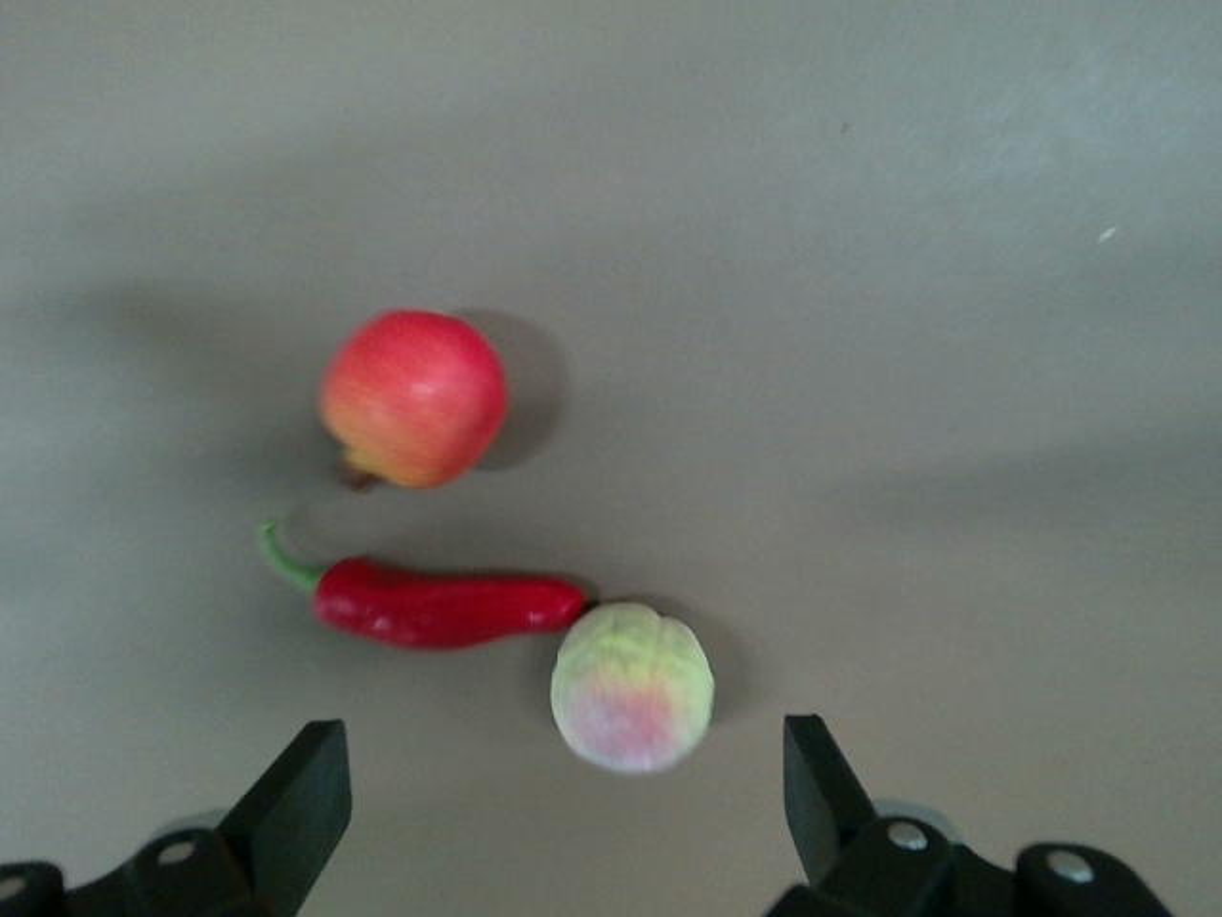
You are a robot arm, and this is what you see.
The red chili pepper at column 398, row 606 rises four centimetres from the table.
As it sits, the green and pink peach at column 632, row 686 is six centimetres tall.
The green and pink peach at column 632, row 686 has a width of seven centimetres.
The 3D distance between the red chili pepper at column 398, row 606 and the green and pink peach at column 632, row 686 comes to twelve centimetres.
